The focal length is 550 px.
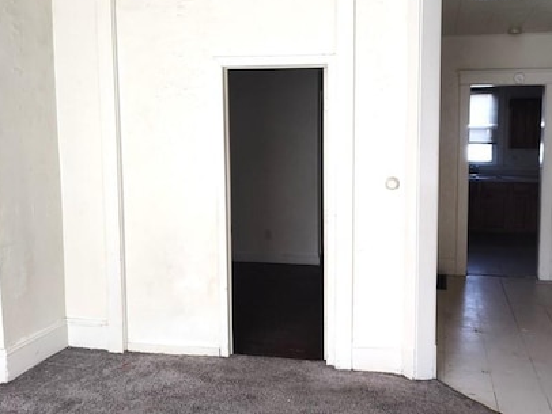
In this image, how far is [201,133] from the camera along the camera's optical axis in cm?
350

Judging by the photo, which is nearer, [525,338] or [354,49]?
[354,49]

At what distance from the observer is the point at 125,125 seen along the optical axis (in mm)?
3607

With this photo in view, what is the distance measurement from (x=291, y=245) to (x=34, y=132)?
10.4 feet

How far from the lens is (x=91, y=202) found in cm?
372

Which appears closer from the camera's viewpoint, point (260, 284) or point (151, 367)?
point (151, 367)

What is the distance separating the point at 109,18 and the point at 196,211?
1311 mm

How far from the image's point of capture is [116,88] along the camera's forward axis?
356 cm

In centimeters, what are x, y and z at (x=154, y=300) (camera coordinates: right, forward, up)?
(-79, 371, -62)

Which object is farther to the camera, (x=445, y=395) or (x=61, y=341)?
(x=61, y=341)

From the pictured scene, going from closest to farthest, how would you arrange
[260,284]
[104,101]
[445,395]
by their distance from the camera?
[445,395], [104,101], [260,284]

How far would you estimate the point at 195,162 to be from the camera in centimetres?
354

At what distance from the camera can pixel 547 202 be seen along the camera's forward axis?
17.4 feet

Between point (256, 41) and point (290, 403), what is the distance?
2.10 metres

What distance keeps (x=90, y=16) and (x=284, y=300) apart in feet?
8.71

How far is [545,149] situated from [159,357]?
4.08m

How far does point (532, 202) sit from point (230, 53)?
597 centimetres

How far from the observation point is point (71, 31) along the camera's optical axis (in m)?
3.59

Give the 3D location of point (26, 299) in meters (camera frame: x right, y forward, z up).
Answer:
(-1.50, 3.48, -0.56)

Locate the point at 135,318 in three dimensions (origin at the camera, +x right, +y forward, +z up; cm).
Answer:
(-93, 376, -74)

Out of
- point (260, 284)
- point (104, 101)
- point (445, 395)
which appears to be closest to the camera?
point (445, 395)

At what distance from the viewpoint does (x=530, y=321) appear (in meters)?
4.20

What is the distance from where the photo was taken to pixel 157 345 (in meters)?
3.74
